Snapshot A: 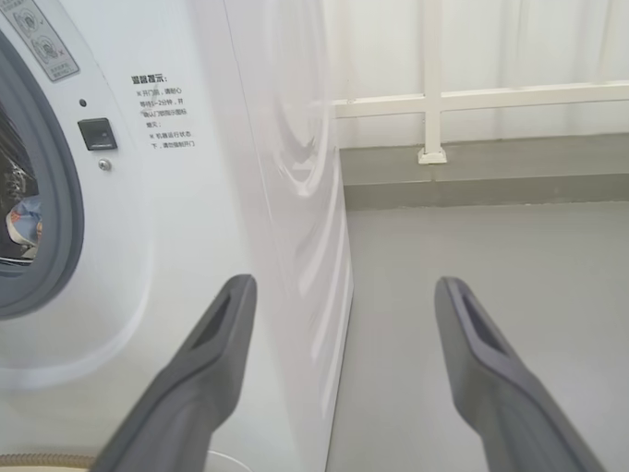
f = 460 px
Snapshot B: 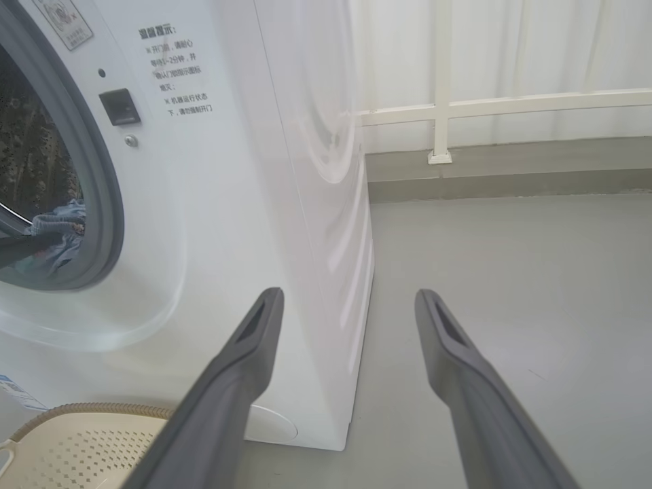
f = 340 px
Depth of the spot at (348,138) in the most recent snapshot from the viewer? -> Depth: 50 cm.
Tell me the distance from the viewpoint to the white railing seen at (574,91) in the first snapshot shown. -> 111 cm from the camera.
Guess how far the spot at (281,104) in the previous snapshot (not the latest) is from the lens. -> 41 cm, roughly.
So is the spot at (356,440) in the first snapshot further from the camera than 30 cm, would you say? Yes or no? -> yes
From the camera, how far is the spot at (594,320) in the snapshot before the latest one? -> About 74 cm from the camera.
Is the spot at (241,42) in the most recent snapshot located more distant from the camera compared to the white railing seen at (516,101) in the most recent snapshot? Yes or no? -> no
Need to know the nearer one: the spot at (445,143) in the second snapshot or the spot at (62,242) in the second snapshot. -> The spot at (62,242) in the second snapshot is closer.
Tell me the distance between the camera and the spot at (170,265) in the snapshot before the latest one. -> It's roughly 35 cm from the lens.
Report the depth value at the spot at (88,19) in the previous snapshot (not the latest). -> I'd estimate 27 cm.
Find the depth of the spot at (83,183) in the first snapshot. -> About 35 cm from the camera.
